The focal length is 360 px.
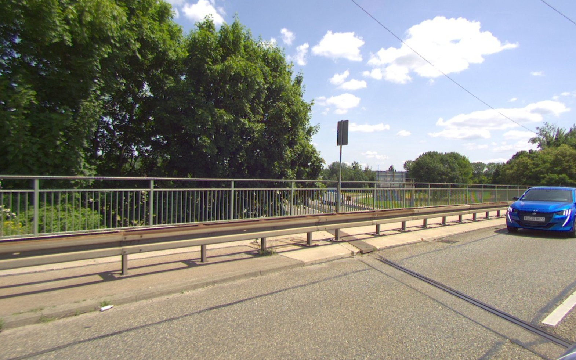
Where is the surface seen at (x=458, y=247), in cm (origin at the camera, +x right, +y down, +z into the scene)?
(384, 146, 841)

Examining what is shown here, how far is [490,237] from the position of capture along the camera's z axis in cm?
993

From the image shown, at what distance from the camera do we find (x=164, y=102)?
1250cm

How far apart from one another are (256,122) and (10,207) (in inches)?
298

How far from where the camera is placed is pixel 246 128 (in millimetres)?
13200

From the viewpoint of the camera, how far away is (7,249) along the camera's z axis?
399 centimetres

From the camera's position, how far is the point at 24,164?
1105 centimetres

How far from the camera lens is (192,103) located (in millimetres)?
11892

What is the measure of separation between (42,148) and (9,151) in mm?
853

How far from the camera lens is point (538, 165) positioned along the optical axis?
6526 centimetres

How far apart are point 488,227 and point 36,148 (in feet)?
44.7

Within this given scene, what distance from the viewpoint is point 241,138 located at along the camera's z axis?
12752 millimetres

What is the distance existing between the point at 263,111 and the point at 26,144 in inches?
296

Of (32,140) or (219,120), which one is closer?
(32,140)

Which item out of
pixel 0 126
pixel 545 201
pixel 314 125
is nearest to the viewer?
pixel 0 126

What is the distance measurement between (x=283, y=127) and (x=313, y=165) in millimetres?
3491

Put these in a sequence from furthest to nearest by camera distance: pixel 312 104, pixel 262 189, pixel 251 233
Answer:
1. pixel 312 104
2. pixel 262 189
3. pixel 251 233

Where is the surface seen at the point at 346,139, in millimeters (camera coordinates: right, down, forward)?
(2163, -1470, 13709)

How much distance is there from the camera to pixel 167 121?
12.3m

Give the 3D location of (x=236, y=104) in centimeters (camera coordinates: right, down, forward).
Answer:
(-173, -244, 1214)

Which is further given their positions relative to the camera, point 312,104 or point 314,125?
point 314,125

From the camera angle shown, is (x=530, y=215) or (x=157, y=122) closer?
(x=530, y=215)

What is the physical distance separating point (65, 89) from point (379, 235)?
30.1ft
